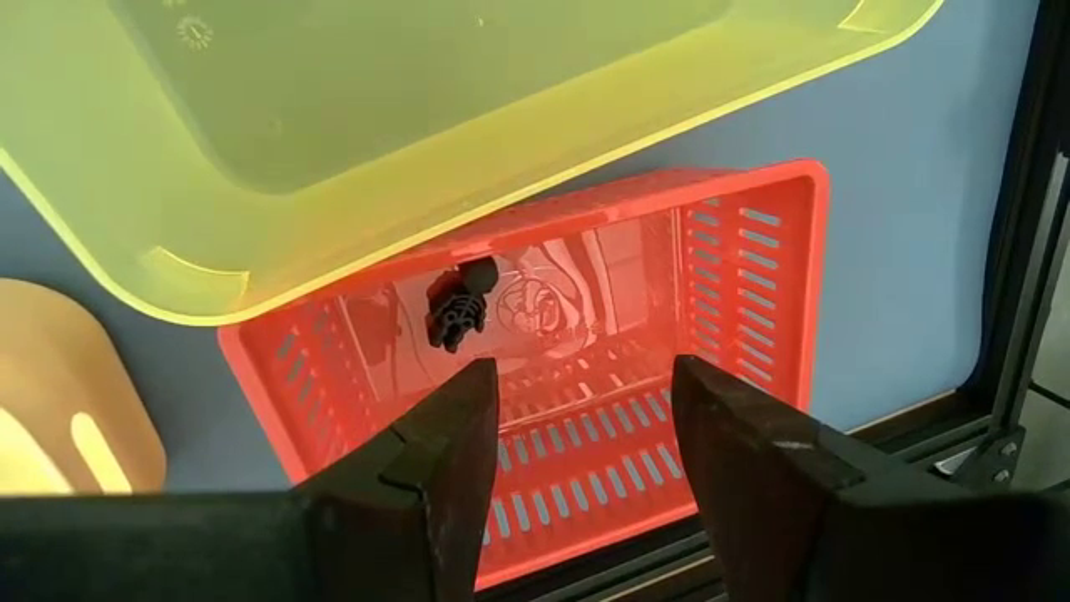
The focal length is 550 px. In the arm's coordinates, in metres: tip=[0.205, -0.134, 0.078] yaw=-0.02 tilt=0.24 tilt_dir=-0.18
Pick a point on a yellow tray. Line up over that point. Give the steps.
Yellow tray: pixel (418, 134)
Where the gripper would land: (504, 260)
Error right in the image ≈ -0.026 m
Error up in the image ≈ 0.041 m
Image right, in the arm's axes = (cos(yaw), sin(yaw)) = (cos(-0.02), sin(-0.02)) = (1.000, -0.020)
Image up, in the arm's axes = (-sin(yaw), cos(yaw)) = (0.020, 1.000)
Move = error right × image right + error up × image up = -0.026 × (1.000, -0.020) + 0.041 × (0.020, 1.000) = (-0.025, 0.042) m
Goal = tip + move = (0.205, -0.134) + (-0.025, 0.042) = (0.180, -0.092) m
Length of the move = √((-0.025)² + 0.042²) = 0.049 m
Lined up before the move (within 0.02 m)? 0.049 ≥ 0.02, so no
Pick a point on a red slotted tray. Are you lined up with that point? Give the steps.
Red slotted tray: pixel (736, 318)
Where the gripper would land: (504, 260)
Error right in the image ≈ 0.076 m
Error up in the image ≈ -0.019 m
Image right, in the arm's axes = (cos(yaw), sin(yaw)) = (cos(-0.02), sin(-0.02)) = (1.000, -0.020)
Image up, in the arm's axes = (-sin(yaw), cos(yaw)) = (0.020, 1.000)
Move = error right × image right + error up × image up = 0.076 × (1.000, -0.020) + (-0.019) × (0.020, 1.000) = (0.076, -0.021) m
Goal = tip + move = (0.205, -0.134) + (0.076, -0.021) = (0.281, -0.155) m
Length of the move = √(0.076² + (-0.021)²) = 0.079 m
Lined up (within 0.02 m)? 0.079 ≥ 0.02, so no
